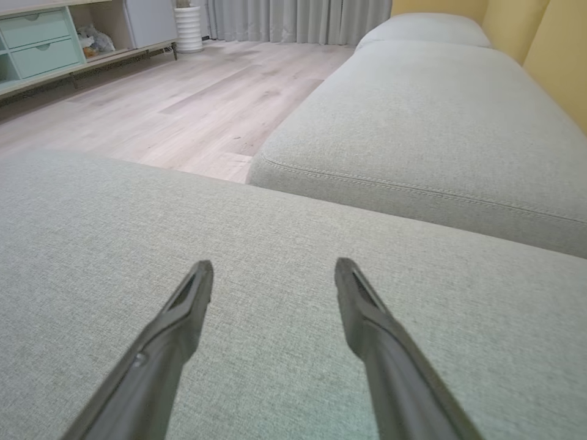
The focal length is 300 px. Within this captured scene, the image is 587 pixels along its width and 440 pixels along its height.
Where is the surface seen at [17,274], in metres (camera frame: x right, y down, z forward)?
(-0.220, 0.042, 0.217)

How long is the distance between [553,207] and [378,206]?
208 millimetres

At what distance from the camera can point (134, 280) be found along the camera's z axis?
21.3 centimetres

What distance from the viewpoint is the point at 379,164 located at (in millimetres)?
452

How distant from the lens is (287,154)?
487 mm

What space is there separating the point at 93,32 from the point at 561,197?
282.0 cm

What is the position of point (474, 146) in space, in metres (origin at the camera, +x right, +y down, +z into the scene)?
(0.260, -0.104, 0.461)

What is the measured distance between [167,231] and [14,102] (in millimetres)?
2494

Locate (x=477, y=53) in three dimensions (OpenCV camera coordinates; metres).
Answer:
(0.598, -0.541, 1.056)

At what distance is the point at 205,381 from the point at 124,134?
1.55m

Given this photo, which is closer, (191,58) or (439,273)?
(439,273)

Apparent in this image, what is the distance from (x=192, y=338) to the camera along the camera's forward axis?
84 mm

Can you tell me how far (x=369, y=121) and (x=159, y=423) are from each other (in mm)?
536

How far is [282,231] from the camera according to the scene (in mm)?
270

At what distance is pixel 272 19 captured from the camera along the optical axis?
3301 millimetres

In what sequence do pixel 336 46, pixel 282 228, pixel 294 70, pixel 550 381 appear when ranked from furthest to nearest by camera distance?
1. pixel 336 46
2. pixel 294 70
3. pixel 282 228
4. pixel 550 381

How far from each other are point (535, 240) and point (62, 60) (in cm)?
244.0

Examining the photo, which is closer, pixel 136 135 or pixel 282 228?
pixel 282 228

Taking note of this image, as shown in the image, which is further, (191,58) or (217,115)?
(191,58)

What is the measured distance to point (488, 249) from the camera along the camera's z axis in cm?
26.8

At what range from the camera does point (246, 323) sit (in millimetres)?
186

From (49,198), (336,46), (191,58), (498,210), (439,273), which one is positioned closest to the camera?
(439,273)

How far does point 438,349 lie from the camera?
0.18m
